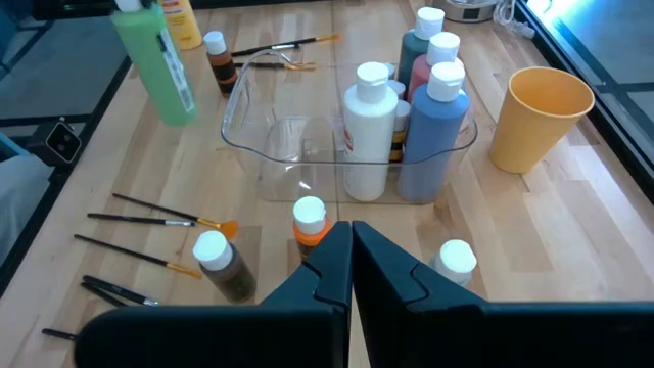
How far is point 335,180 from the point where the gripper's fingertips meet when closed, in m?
0.264

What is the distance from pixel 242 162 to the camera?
1.203 ft

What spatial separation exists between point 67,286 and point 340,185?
1.040 ft

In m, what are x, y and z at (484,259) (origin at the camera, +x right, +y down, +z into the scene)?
(0.168, 0.081, 0.347)

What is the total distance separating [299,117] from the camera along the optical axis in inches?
19.41

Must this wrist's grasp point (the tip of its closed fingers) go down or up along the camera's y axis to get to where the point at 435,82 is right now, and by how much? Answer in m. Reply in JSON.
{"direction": "up", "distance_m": 0.100}

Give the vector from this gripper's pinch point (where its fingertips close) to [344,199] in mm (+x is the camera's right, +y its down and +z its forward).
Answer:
(12, 3, 293)

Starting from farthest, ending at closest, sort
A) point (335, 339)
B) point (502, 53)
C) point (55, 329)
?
1. point (502, 53)
2. point (55, 329)
3. point (335, 339)

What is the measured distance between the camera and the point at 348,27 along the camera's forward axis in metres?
0.634

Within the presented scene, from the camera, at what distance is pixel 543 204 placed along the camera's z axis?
0.382 metres

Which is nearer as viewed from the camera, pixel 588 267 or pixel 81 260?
pixel 588 267

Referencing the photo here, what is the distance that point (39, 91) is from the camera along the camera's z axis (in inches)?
76.05

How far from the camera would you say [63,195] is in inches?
16.79

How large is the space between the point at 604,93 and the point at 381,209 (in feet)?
1.221

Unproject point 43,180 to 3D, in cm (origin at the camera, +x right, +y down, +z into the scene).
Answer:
(-40.5, -0.2, 46.6)

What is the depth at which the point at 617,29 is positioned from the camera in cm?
192.9

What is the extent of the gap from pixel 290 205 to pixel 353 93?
165mm

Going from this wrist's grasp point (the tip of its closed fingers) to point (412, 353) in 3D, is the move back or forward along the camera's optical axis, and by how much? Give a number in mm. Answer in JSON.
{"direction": "back", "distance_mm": 52}

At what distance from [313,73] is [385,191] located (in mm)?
277

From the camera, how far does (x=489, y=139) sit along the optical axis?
0.446 metres

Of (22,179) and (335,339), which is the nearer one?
(335,339)

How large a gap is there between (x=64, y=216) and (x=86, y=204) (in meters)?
0.026

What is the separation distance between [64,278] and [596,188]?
620mm

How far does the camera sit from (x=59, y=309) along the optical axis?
338 millimetres

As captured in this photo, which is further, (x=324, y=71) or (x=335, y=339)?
(x=324, y=71)

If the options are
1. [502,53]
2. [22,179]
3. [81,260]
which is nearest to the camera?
[81,260]

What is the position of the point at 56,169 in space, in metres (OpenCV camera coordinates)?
(-0.368, -0.018, 0.444)
